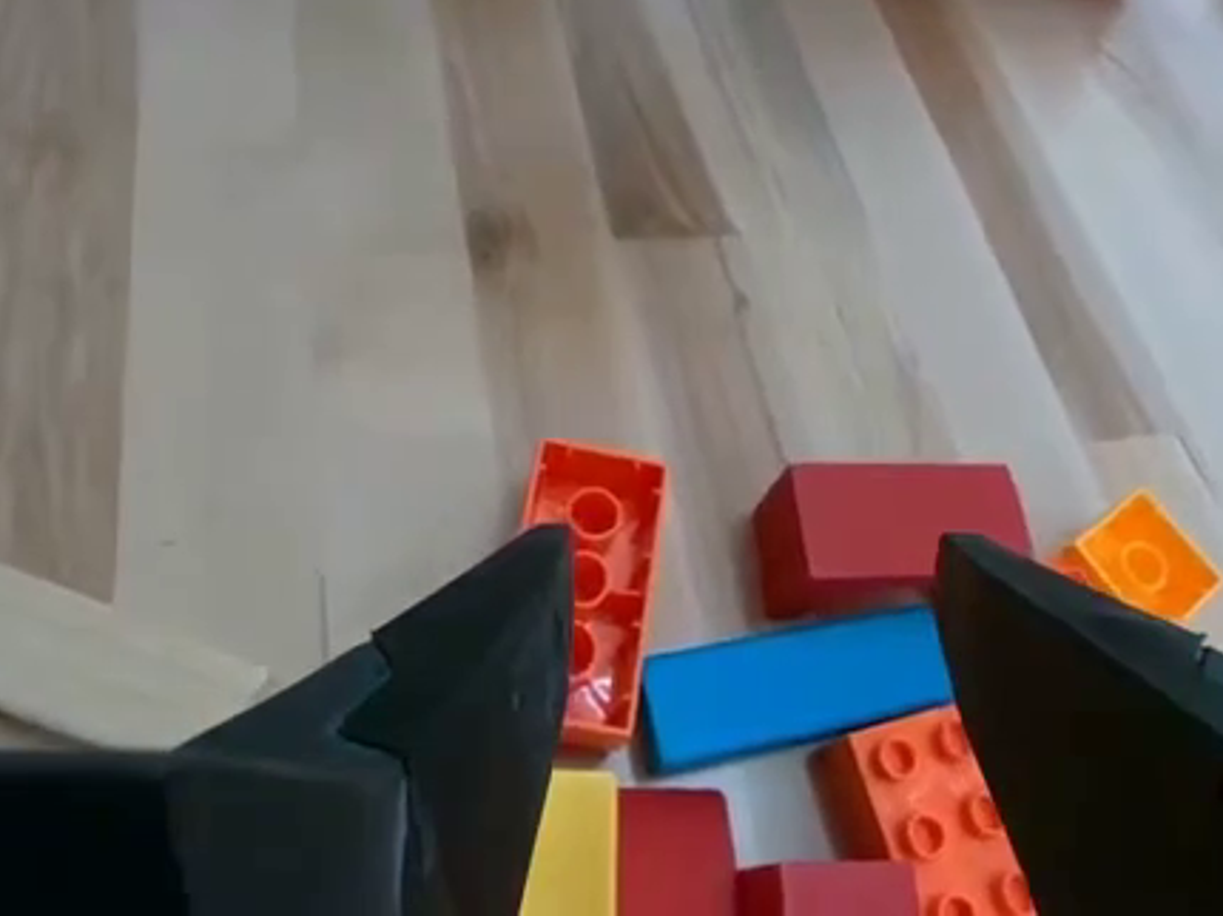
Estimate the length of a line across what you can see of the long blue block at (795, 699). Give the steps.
Real size ≈ 2.4 cm
Edges: (783, 633), (804, 741)
Size in pixels = √((804 - 783)² + (741 - 633)²) = 110 px
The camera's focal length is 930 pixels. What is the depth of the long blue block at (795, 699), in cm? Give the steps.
Depth = focal length × real size / size in pixels = 930 × 2.4 / 110 = 20.3 cm
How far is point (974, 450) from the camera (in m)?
0.272
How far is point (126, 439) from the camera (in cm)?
21.7
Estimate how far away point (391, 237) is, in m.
0.262
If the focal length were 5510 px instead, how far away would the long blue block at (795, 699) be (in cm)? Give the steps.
Depth = focal length × real size / size in pixels = 5510 × 2.4 / 110 = 120.2 cm
